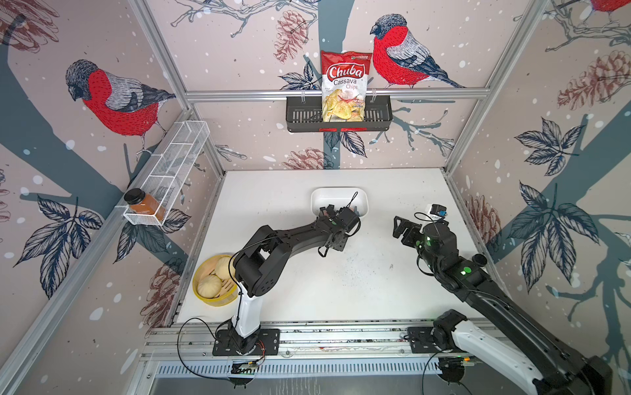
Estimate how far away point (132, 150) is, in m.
0.722
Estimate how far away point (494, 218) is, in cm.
95.7
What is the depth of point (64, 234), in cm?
52.9
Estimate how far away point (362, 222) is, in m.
1.027
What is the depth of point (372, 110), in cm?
95.7
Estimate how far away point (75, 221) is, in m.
0.551
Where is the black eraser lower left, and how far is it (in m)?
(331, 209), 1.035 m
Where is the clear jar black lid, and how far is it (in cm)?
(479, 259), 81.2 cm
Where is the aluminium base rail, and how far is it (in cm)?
(183, 342), 76.4 cm
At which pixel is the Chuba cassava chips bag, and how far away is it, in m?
(344, 74), 0.865 m
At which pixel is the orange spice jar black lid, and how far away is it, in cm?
(139, 201), 60.4 cm
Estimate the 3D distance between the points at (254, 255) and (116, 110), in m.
0.581
